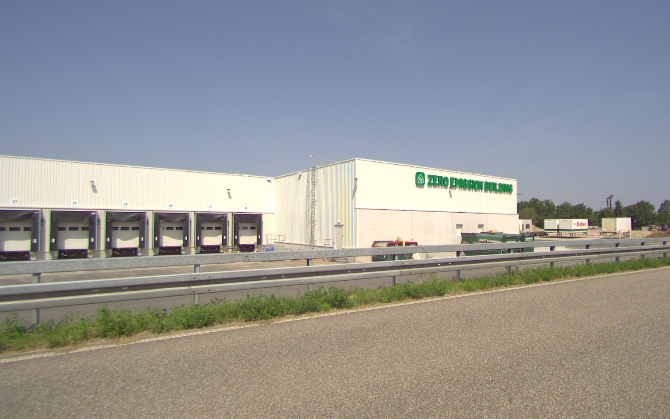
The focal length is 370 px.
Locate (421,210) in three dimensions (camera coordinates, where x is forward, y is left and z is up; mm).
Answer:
(35263, -8371, -78)

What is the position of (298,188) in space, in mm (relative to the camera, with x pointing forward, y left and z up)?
(38704, 3862, 2137)

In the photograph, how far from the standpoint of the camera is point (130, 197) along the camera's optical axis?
35.5 metres

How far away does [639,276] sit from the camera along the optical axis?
363 inches

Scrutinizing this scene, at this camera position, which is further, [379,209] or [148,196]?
[148,196]

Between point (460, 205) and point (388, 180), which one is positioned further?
point (460, 205)

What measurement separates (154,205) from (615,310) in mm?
38272

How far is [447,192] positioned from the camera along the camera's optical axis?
37747 millimetres

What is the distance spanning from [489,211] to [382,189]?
643 inches

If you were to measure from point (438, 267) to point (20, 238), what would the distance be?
36.9m

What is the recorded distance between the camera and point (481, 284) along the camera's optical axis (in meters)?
7.81

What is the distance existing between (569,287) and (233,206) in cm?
3747

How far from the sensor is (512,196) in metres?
44.8

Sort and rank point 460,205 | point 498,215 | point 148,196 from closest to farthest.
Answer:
point 148,196 < point 460,205 < point 498,215

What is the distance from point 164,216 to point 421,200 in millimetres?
25542

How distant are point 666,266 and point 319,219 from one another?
1060 inches

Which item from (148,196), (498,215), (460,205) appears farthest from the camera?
(498,215)

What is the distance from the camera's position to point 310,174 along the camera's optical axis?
3687 centimetres

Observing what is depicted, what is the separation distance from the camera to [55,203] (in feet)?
106

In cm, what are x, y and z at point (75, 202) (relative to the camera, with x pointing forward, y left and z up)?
(3305, 2332, 62)

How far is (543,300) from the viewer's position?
6458mm

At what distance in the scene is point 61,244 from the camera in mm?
32513

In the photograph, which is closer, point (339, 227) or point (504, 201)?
point (339, 227)
